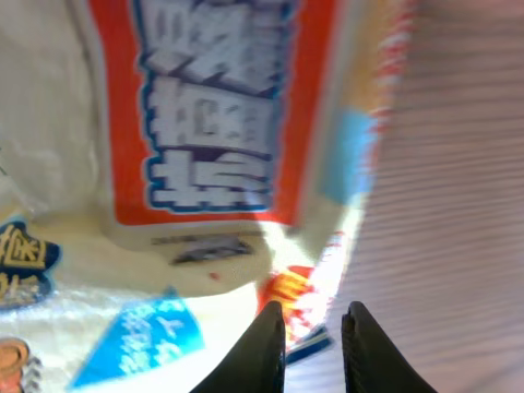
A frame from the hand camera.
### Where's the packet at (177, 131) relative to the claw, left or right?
left

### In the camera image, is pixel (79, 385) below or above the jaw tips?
below

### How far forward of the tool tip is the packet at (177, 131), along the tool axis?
~1.6 inches

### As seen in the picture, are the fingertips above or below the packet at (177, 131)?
below

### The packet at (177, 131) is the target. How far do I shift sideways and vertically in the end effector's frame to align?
1.6 inches to the left, 1.6 inches up

